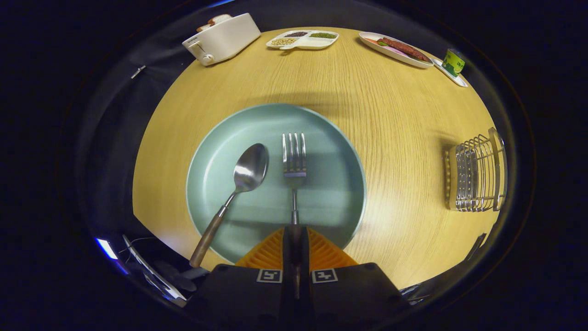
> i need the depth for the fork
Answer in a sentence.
The camera is 16.9 cm from the fork.
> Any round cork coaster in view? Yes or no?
No.
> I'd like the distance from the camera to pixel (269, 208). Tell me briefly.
16.8 cm from the camera.
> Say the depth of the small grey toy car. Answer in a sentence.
I can't find the small grey toy car in this picture.
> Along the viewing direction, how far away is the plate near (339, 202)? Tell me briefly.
Roughly 15.3 cm from the viewpoint.
